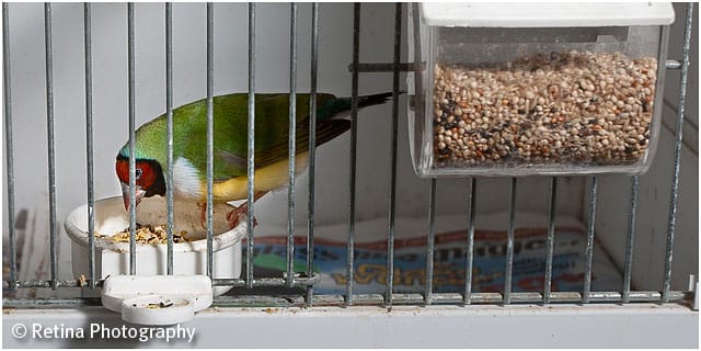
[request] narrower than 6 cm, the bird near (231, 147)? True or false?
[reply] True
